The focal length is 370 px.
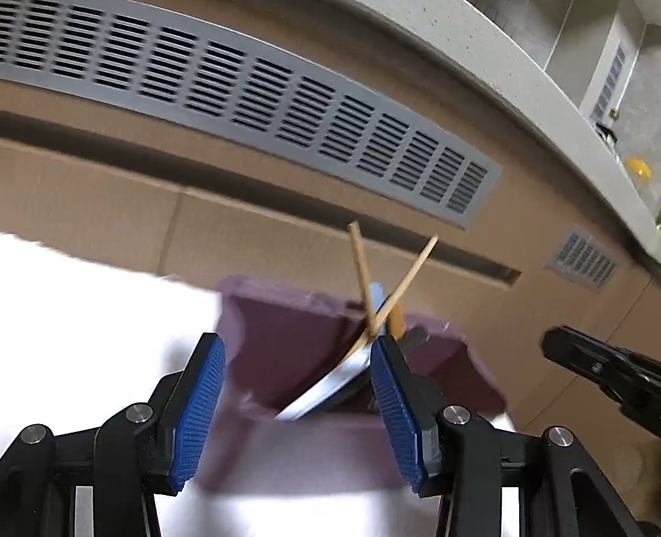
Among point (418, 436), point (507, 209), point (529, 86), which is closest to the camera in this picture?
point (418, 436)

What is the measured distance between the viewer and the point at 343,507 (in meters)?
0.22

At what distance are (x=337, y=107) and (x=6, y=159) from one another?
0.28 meters

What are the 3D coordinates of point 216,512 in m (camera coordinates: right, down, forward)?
(-0.064, 0.147, 0.179)

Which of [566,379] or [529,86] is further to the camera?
[566,379]

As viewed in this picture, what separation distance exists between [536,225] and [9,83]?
583 millimetres

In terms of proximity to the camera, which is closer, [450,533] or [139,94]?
[450,533]

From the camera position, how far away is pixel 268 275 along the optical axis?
355mm

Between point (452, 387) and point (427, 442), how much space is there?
0.21 metres

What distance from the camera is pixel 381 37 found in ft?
0.82

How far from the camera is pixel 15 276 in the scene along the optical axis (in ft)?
0.73

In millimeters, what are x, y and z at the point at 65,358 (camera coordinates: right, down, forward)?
(-180, 66, 202)

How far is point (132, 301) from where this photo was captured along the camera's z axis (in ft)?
0.92

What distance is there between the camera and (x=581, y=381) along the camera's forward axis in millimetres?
691

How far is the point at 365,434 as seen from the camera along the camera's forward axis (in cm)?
16.8

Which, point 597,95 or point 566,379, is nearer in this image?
point 566,379

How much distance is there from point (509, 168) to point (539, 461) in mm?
363

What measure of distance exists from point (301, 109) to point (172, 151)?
0.347ft

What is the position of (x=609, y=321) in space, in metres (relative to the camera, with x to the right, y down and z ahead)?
(0.629, 0.129, 0.653)

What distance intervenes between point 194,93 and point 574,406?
93.9 centimetres

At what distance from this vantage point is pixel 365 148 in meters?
0.30

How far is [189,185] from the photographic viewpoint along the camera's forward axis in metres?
0.29

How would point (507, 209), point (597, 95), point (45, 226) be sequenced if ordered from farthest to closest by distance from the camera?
1. point (597, 95)
2. point (507, 209)
3. point (45, 226)
